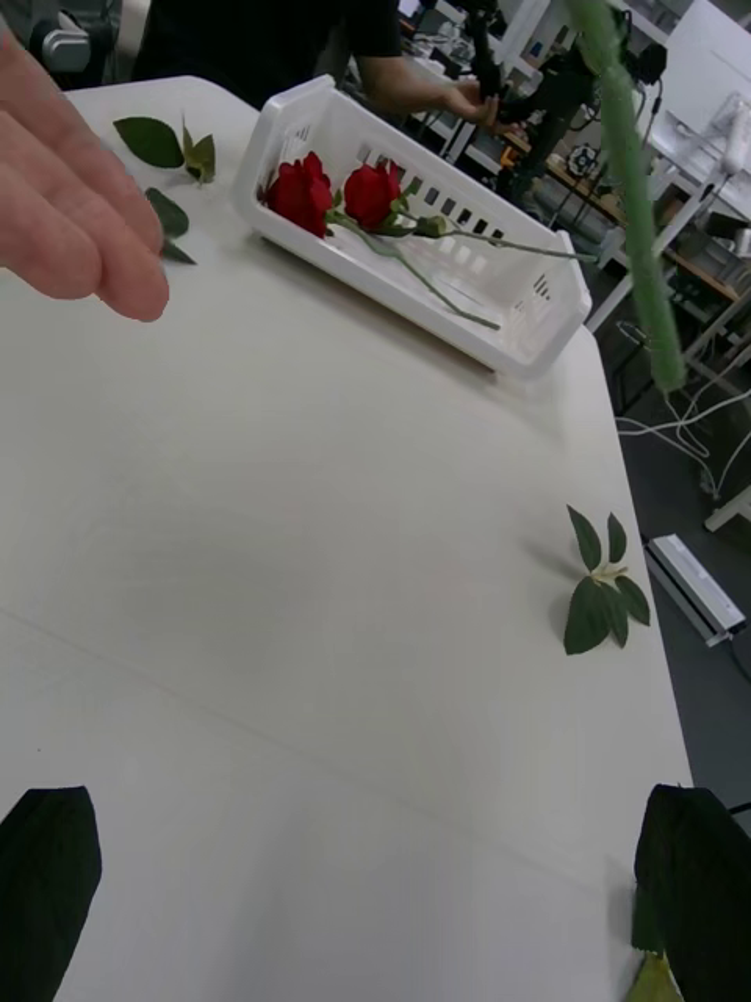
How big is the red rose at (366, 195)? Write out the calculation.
Physical size ~ 6.4 cm
Edge pixels: (344, 195), (399, 195)
Size in the image = 399 - 344 = 55 px
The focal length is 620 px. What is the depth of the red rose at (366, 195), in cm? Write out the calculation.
Distance = focal length * physical size / size in the image = 620 * 6.4 / 55 = 72.1 cm
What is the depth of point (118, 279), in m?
0.176
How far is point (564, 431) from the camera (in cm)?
67.5
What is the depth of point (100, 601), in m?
0.289
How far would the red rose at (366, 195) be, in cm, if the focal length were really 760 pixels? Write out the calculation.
Distance = focal length * physical size / size in the image = 760 * 6.4 / 55 = 88.4 cm
